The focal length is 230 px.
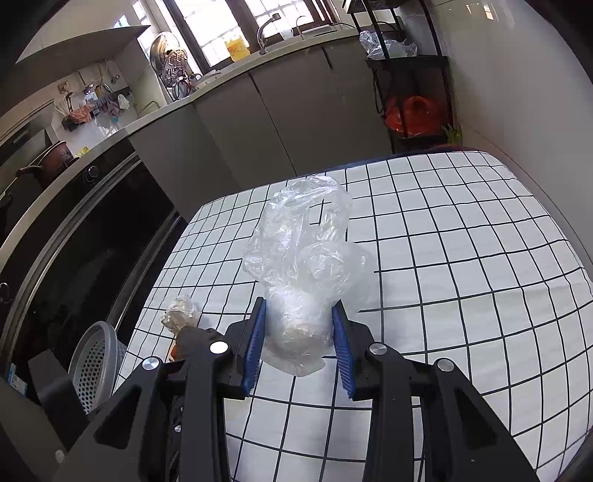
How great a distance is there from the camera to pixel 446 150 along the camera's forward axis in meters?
0.336

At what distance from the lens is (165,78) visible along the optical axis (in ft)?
3.268

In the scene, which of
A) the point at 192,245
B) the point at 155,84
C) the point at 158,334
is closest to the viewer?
the point at 158,334

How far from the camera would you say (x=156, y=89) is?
99.4 cm

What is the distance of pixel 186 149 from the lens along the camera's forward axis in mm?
899

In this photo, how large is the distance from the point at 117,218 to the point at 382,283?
773 mm

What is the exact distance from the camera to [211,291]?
31.5cm

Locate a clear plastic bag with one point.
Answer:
[308,252]

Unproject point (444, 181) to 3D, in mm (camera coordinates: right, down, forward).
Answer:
(229, -111, 288)

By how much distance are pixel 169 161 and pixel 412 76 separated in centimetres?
111.4

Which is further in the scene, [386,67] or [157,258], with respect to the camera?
[157,258]

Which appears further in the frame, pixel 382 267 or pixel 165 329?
pixel 165 329

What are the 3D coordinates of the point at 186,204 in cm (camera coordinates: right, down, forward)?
(-47.9, -20.7, 88.9)

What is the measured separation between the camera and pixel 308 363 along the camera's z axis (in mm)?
123

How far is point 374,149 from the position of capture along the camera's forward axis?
3.315ft

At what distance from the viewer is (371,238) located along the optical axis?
0.272 meters

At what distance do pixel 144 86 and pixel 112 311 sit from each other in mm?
1454

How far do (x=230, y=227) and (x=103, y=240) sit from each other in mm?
481
